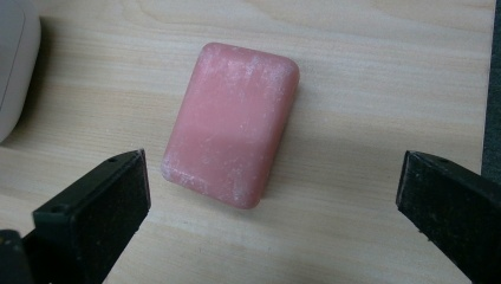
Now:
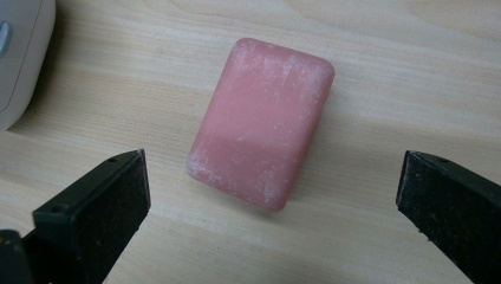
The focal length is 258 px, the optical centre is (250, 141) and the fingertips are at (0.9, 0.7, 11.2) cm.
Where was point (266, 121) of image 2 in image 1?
[232, 121]
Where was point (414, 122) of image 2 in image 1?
[383, 114]
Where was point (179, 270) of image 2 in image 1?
[163, 272]
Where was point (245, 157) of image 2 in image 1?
[213, 157]
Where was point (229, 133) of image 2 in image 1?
[198, 134]
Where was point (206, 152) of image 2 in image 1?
[177, 154]
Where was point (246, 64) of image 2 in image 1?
[212, 67]
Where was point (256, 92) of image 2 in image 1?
[222, 94]
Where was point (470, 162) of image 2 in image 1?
[441, 149]
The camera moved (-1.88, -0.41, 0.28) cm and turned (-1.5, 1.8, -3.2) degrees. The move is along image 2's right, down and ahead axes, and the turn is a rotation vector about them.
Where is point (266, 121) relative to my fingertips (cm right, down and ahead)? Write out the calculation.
In image 1: (232, 121)
Lens distortion: small
With the camera's turn undone = (232, 121) rotated by (1.5, -1.8, 3.2) degrees = (225, 113)
Disparity in x = 225 − 266 = -41 px
Pixels from centre = 225 − 250 = -25 px
Depth = (focal length × move right − pixels from centre × move ahead) ÷ disparity = (258 × (-1.88) − (-25) × 0.28) ÷ (-41) = (-485.04 − (-7)) ÷ (-41) = -478.04 ÷ (-41) = 11.7 cm
Right of the camera = (x − centre x) × depth ÷ focal length = (266 − 250) × 11.7 ÷ 258 = 0.7 cm
Down from the camera = (y − centre y) × depth ÷ focal length = (121 − 141) × 11.7 ÷ 258 = -0.9 cm
From the fingertips = (right, down, depth) − fingertips = (0.7, -0.9, 11.7) − (0.9, 0.7, 11.2) = (-0.2, -1.6, 0.5) cm
Between the fingers? maybe
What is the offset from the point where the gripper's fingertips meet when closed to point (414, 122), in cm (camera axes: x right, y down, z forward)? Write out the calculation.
In image 1: (383, 114)
Lens distortion: small
With the camera's turn undone = (383, 114) rotated by (1.5, -1.8, 3.2) degrees = (375, 115)
Disparity in x = 375 − 414 = -39 px
Pixels from centre = 375 − 250 = 125 px
Depth = (focal length × move right − pixels from centre × move ahead) ÷ disparity = (258 × (-1.88) − 125 × 0.28) ÷ (-39) = (-485.04 − 35) ÷ (-39) = -520.04 ÷ (-39) = 13.3 cm
Right of the camera = (x − centre x) × depth ÷ focal length = (414 − 250) × 13.3 ÷ 258 = 8.5 cm
Down from the camera = (y − centre y) × depth ÷ focal length = (122 − 141) × 13.3 ÷ 258 = -1.0 cm
From the fingertips = (right, down, depth) − fingertips = (8.5, -1.0, 13.3) − (0.9, 0.7, 11.2) = (7.6, -1.7, 2.1) cm
Between the fingers? no
